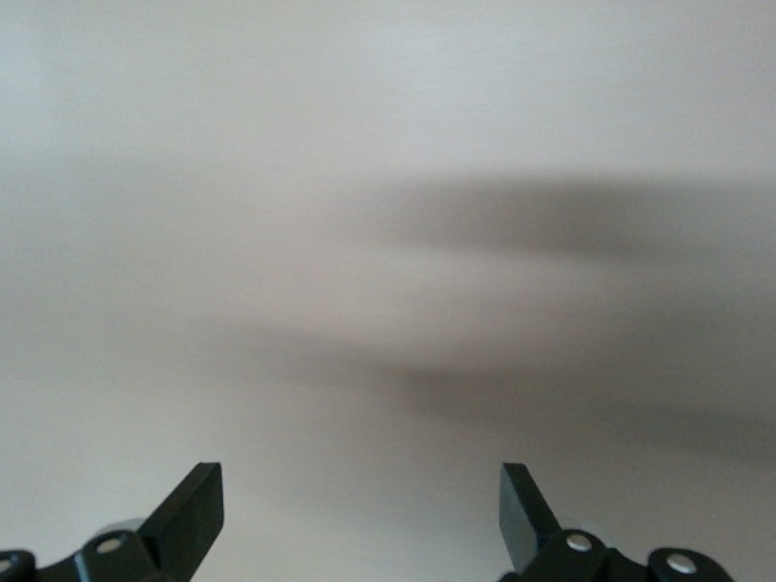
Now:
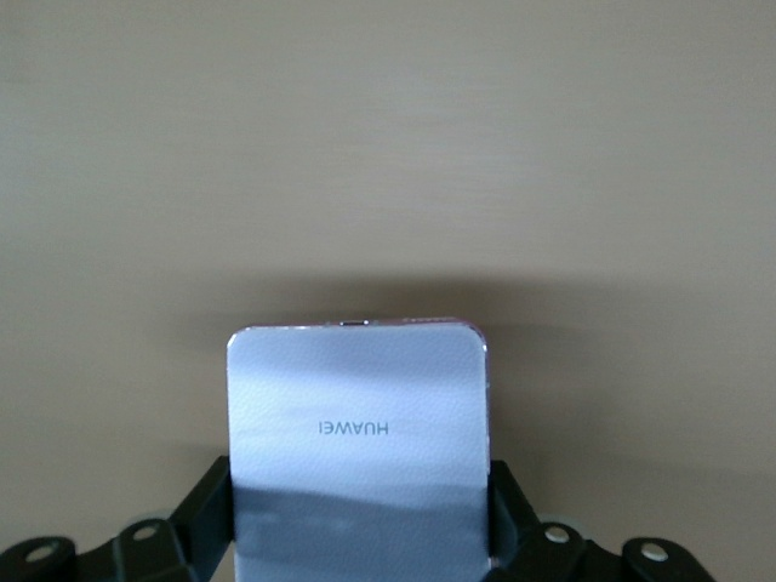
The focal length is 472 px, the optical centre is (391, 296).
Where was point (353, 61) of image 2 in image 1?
[100, 47]
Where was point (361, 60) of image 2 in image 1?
[105, 46]
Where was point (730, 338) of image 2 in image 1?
[358, 233]
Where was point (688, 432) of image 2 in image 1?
[342, 298]
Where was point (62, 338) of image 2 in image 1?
out of view
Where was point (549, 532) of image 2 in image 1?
on the gripper
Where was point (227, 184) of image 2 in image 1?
[51, 138]
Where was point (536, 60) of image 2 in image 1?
[206, 37]
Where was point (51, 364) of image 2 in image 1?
out of view
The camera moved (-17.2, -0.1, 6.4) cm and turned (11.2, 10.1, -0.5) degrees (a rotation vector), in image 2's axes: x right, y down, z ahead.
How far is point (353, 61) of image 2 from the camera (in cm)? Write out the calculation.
In image 1: (100, 47)
Lens distortion: small
Without the rotation = (100, 47) rotated by (-11.2, -10.1, 0.5) degrees = (5, 129)
Shift in x = 5 - 353 = -348 px
Pixels from centre = 5 - 391 = -386 px
Depth = (focal length * move right - pixels from centre * move ahead) / shift = (472 * (-17.2) - (-386) * 6.4) / (-348) = (-8118.4 - (-2470.4)) / (-348) = -5648 / (-348) = 16.2 cm
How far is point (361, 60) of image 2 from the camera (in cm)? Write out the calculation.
In image 1: (105, 46)
Lens distortion: small
Without the rotation = (105, 46) rotated by (-11.2, -10.1, 0.5) degrees = (11, 128)
Shift in x = 11 - 361 = -350 px
Pixels from centre = 11 - 391 = -380 px
Depth = (focal length * move right - pixels from centre * move ahead) / shift = (472 * (-17.2) - (-380) * 6.4) / (-350) = (-8118.4 - (-2432)) / (-350) = -5686.4 / (-350) = 16.2 cm
